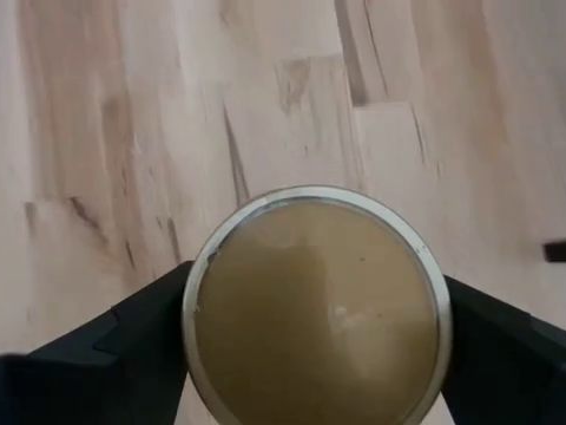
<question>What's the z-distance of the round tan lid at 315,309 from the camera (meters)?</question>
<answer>0.082</answer>
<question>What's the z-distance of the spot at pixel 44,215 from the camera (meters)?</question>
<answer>0.191</answer>
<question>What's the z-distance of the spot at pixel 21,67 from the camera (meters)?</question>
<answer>0.197</answer>
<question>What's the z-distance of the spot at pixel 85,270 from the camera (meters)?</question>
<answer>0.190</answer>
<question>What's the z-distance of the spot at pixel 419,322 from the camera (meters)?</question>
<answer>0.082</answer>
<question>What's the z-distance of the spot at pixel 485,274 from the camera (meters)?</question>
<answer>0.210</answer>
